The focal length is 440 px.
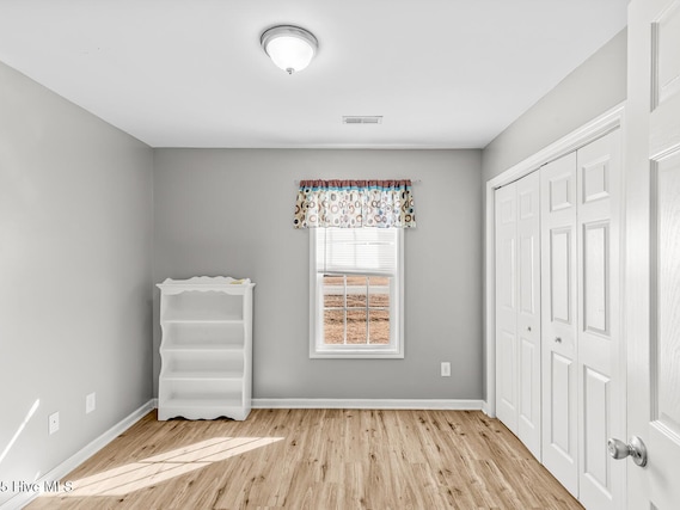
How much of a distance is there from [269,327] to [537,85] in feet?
9.88

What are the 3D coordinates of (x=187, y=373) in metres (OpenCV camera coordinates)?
(-1.41, 1.09, 4.05)

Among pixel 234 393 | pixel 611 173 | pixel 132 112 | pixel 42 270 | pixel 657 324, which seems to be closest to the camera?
pixel 657 324

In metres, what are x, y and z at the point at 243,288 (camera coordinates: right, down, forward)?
(-0.87, 0.30, 3.93)

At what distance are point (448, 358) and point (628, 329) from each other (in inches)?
125

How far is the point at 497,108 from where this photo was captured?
122 inches

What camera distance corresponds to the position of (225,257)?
4.25 meters

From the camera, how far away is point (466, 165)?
13.8ft

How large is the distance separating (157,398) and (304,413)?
4.79 ft

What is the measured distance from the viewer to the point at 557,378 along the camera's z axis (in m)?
2.77

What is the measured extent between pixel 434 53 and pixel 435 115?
0.98m

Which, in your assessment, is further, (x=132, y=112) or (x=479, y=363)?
(x=479, y=363)

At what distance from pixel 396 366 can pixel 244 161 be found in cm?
247

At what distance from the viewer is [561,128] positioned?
2.65 metres

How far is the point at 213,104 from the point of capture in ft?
10.1

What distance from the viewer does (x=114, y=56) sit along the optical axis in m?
2.37

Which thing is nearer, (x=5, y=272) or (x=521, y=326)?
(x=5, y=272)

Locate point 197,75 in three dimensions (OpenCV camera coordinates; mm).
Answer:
(-846, -1068, 2611)

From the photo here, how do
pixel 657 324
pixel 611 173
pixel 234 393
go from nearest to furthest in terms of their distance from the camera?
pixel 657 324
pixel 611 173
pixel 234 393

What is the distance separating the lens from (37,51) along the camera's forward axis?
2312 mm

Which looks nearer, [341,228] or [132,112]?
[132,112]

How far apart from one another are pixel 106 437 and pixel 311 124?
294cm

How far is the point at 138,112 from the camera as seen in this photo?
3266 mm
